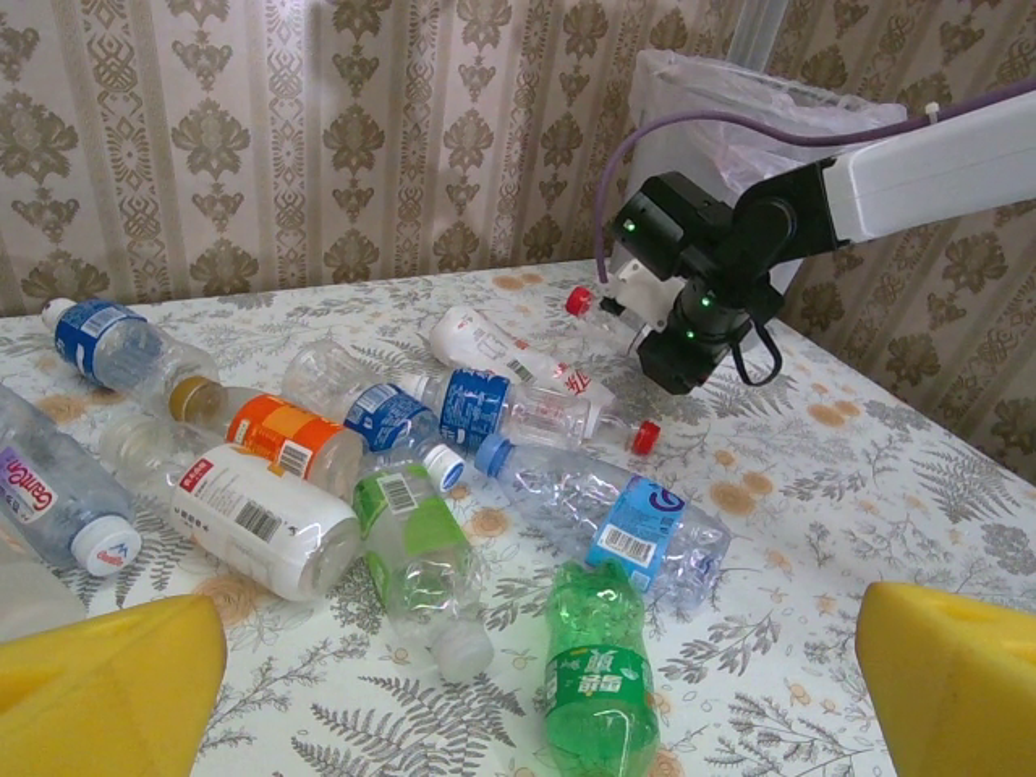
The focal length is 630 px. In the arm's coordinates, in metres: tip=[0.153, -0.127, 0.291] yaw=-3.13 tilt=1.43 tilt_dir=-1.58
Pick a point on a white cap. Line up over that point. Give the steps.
White cap: at (106, 546)
Spot straight below the gripper: below the picture
Offset right in the picture ≈ -0.211 m
Offset up in the picture ≈ 0.192 m
Picture right, in the arm's axes = (cos(yaw), sin(yaw)) = (cos(-3.13), sin(-3.13)) = (-1.000, -0.012)
Picture up, in the arm's axes = (-sin(yaw), cos(yaw)) = (0.012, -1.000)
Move = offset right * picture right + offset up * picture up = -0.211 * (-1.000, -0.012) + 0.192 * (0.012, -1.000) = (0.213, -0.189) m
New position = tip + move = (0.153, -0.127) + (0.213, -0.189) = (0.366, -0.316) m
Distance to move = sqrt(0.213^2 + (-0.189)^2) = 0.285 m
Lined up already (within 0.02 m)? 0.285 >= 0.02, so no
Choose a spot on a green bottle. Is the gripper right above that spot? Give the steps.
Green bottle: at (602, 721)
Spot straight below the gripper: below the picture
Offset right in the picture ≈ 0.076 m
Offset up in the picture ≈ 0.111 m
Picture right, in the arm's axes = (cos(yaw), sin(yaw)) = (cos(-3.13), sin(-3.13)) = (-1.000, -0.012)
Picture up, in the arm's axes = (-sin(yaw), cos(yaw)) = (0.012, -1.000)
Move = offset right * picture right + offset up * picture up = 0.076 * (-1.000, -0.012) + 0.111 * (0.012, -1.000) = (-0.075, -0.112) m
New position = tip + move = (0.153, -0.127) + (-0.075, -0.112) = (0.078, -0.239) m
Distance to move = sqrt((-0.075)^2 + (-0.112)^2) = 0.135 m
Lined up (within 0.02 m)? 0.135 >= 0.02, so no
